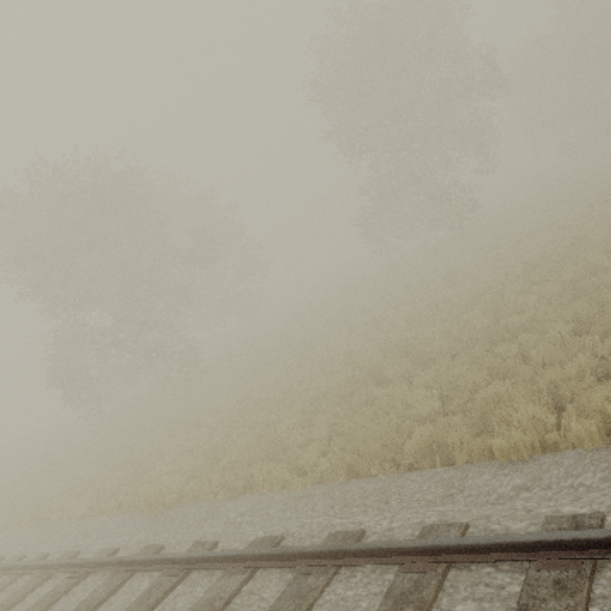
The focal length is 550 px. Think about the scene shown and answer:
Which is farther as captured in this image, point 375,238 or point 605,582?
point 375,238

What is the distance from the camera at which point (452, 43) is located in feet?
99.1

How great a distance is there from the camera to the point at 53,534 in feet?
45.5

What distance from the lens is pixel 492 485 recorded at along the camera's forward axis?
20.2 ft

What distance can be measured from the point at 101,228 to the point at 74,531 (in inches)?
619

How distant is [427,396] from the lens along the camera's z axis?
10.4 meters

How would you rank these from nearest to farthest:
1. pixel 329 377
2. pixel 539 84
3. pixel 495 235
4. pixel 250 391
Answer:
pixel 329 377 → pixel 250 391 → pixel 495 235 → pixel 539 84

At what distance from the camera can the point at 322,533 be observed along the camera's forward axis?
22.7 feet

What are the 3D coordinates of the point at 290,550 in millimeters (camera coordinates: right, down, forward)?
(-121, 2792, 6451)

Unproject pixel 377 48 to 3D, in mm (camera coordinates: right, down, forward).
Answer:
(3917, -13545, 28312)

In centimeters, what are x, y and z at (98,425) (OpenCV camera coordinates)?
(-997, 594, 2971)

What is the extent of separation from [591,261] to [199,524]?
36.9ft

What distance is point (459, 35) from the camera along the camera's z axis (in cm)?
3251

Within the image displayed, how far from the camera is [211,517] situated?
9.78 meters

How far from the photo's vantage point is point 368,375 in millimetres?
13138

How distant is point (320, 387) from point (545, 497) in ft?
31.1

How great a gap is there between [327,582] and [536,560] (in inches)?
91.5

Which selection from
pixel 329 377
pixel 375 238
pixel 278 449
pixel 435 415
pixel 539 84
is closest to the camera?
pixel 435 415

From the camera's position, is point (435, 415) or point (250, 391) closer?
point (435, 415)

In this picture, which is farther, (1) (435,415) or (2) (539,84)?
(2) (539,84)
